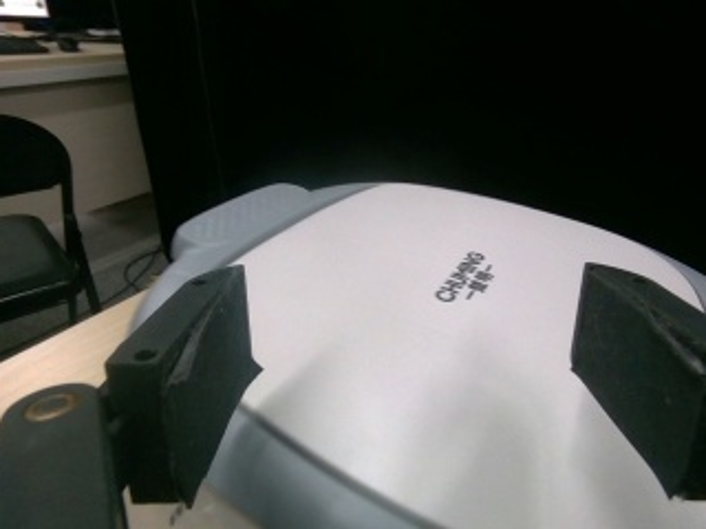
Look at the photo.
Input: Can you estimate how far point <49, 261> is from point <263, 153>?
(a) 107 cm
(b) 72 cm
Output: (b) 72 cm
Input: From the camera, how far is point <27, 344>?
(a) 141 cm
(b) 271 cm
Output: (a) 141 cm
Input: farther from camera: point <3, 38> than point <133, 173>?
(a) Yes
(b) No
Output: (b) No
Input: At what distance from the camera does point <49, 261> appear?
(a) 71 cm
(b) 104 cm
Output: (b) 104 cm
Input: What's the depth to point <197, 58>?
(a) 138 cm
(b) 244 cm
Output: (a) 138 cm
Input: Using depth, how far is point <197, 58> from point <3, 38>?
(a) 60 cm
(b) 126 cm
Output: (a) 60 cm
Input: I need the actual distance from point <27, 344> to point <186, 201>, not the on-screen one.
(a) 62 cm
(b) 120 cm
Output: (a) 62 cm
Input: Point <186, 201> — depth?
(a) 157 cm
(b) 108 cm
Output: (a) 157 cm
